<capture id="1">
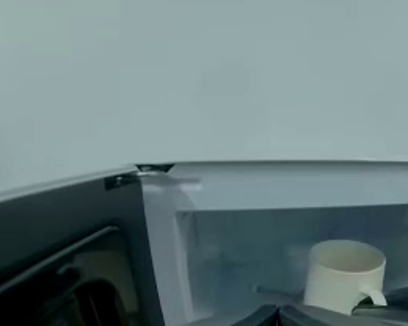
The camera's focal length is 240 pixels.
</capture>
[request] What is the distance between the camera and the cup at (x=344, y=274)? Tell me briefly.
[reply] Roughly 0.167 m from the viewpoint.
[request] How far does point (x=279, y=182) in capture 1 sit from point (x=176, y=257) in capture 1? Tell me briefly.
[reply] Around 0.082 m, point to point.
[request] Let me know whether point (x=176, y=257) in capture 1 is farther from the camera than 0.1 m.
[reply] Yes.
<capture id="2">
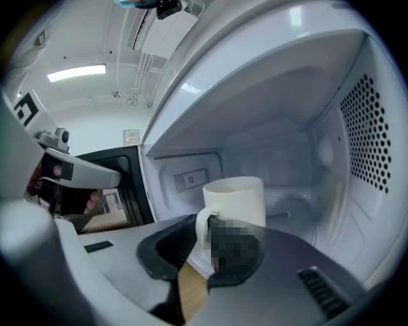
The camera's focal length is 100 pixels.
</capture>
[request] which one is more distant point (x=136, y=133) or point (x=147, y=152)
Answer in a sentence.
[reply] That's point (x=136, y=133).
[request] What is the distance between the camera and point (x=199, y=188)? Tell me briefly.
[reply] Maybe 0.313 m.
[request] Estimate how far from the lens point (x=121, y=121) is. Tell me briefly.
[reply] Close to 1.885 m.
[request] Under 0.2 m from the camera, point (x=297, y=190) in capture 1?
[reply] Yes.
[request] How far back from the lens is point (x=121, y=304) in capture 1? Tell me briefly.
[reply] 0.108 m or so.
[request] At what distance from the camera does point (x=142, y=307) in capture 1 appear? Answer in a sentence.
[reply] It's 0.121 m away.
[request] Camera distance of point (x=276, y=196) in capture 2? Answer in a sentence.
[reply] It's 0.221 m away.
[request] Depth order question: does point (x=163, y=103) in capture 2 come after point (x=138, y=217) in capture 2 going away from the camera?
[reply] No.
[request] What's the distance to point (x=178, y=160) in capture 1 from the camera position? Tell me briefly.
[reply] About 0.141 m.
